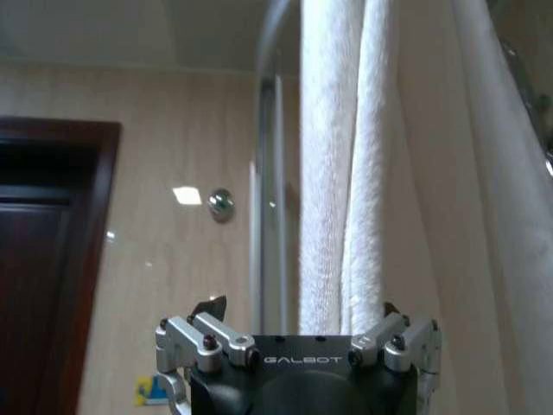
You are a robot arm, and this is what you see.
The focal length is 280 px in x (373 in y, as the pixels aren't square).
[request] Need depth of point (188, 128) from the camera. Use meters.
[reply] The depth is 1.11 m.
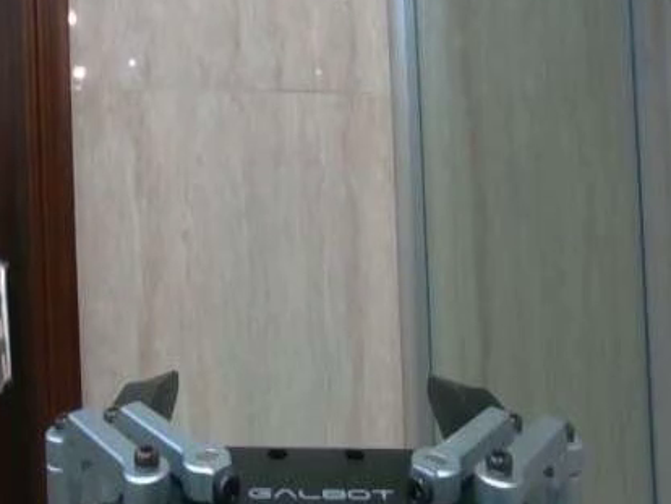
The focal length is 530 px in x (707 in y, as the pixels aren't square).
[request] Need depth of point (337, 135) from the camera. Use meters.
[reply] The depth is 0.83 m.
